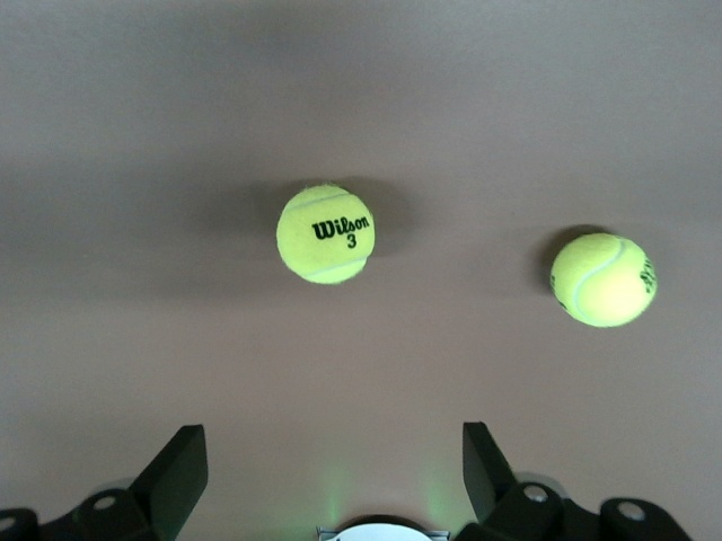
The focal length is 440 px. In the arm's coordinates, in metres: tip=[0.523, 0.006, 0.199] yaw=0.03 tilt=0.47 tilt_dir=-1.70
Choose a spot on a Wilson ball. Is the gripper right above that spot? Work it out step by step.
Wilson ball: at (325, 233)
Where the gripper would land: (361, 240)
Error right in the image ≈ -0.022 m
Error up in the image ≈ 0.009 m
Image right, in the arm's axes = (cos(yaw), sin(yaw)) = (cos(0.03), sin(0.03)) = (1.000, 0.030)
Image up, in the arm's axes = (-sin(yaw), cos(yaw)) = (-0.030, 1.000)
Move = error right × image right + error up × image up = -0.022 × (1.000, 0.030) + 0.009 × (-0.030, 1.000) = (-0.022, 0.008) m
Target = tip + move = (0.523, 0.006) + (-0.022, 0.008) = (0.501, 0.014) m
Distance to move = √((-0.022)² + 0.008²) = 0.023 m
Lined up (within 0.02 m)? 0.023 ≥ 0.02, so no
